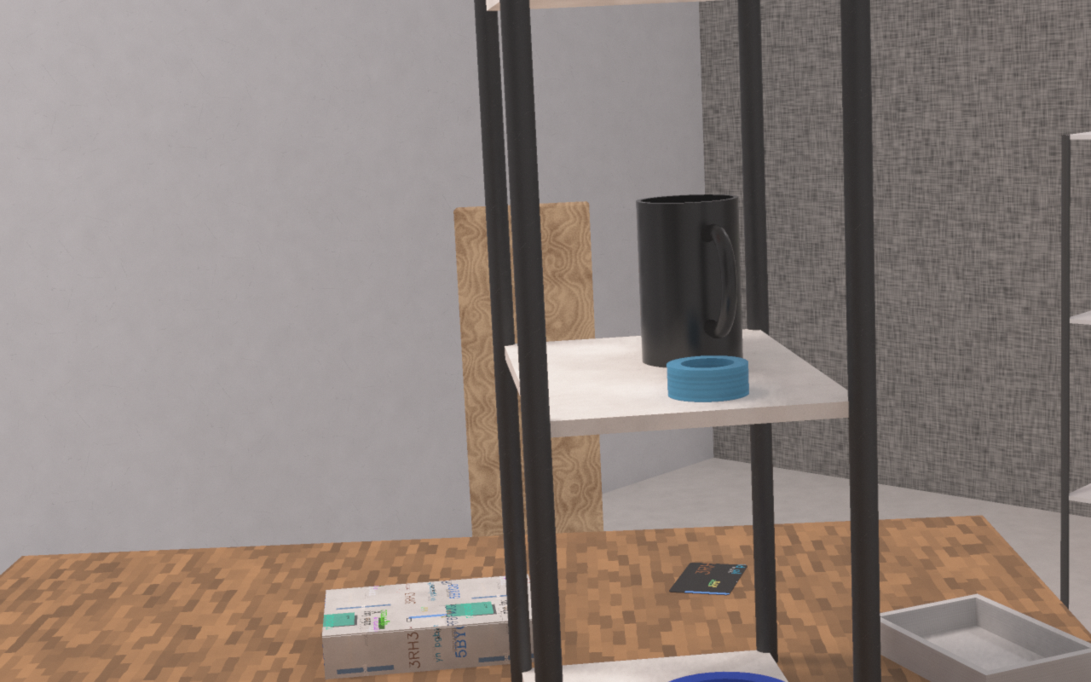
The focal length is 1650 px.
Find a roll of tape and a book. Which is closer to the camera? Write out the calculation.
Roll of tape: at (707, 378), depth ≈ 96.2 cm
Book: at (417, 627), depth ≈ 127.3 cm
Comparison: 96.2 < 127.3
Answer: roll of tape
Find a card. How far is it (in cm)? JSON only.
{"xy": [708, 579], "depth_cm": 146.7}
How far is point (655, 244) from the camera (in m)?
1.07
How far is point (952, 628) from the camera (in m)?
1.30
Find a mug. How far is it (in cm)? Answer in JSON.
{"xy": [689, 277], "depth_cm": 106.4}
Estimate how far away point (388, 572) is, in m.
1.54
